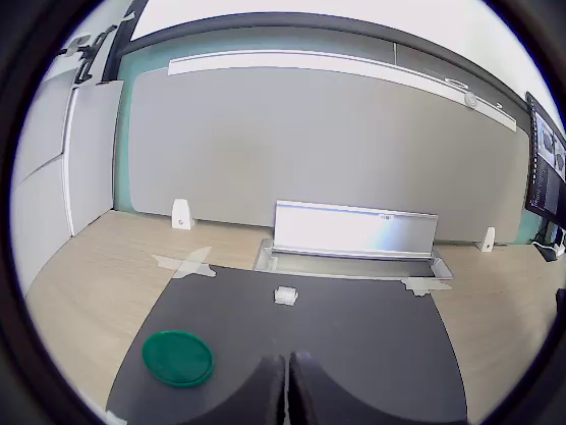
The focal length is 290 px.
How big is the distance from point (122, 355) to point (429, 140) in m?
0.603

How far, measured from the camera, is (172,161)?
520mm

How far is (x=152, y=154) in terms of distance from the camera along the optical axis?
51.8cm

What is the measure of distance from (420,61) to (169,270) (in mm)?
605

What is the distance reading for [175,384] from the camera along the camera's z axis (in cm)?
20.5

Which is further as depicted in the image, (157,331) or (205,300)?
(205,300)

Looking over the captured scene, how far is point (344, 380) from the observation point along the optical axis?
24.1 cm

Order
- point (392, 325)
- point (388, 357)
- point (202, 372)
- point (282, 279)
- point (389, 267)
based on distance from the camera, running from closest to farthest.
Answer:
1. point (202, 372)
2. point (388, 357)
3. point (392, 325)
4. point (282, 279)
5. point (389, 267)

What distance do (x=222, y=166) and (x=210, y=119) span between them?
0.304 ft

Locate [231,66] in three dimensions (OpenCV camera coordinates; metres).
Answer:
(-0.097, -0.264, 0.451)

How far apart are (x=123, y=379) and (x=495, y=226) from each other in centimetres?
77.4

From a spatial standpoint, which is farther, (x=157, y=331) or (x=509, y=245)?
(x=509, y=245)

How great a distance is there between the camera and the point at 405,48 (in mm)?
428

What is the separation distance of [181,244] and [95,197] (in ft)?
0.949

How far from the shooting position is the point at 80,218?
1.538 feet

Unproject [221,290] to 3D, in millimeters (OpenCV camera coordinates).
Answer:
(-86, 109, 380)

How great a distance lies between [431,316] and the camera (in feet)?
1.084

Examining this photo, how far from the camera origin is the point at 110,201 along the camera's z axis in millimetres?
594

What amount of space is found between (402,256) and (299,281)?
226 mm

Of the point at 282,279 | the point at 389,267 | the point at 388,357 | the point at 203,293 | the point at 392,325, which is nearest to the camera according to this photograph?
the point at 388,357

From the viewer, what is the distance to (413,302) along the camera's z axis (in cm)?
36.7

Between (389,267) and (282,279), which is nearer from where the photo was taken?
(282,279)

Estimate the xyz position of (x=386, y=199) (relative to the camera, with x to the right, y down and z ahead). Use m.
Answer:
(0.189, -0.024, 0.507)
